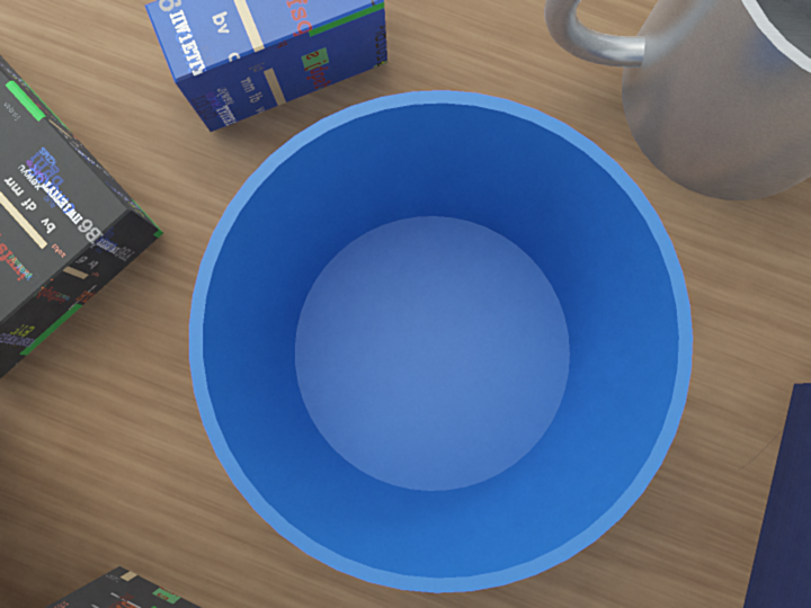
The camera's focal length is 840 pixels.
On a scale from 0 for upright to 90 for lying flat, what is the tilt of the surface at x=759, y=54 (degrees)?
0
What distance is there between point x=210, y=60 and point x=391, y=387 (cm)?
12
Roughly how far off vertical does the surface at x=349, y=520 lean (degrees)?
11
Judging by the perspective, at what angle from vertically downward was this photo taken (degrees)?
7
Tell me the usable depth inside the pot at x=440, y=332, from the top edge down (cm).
7
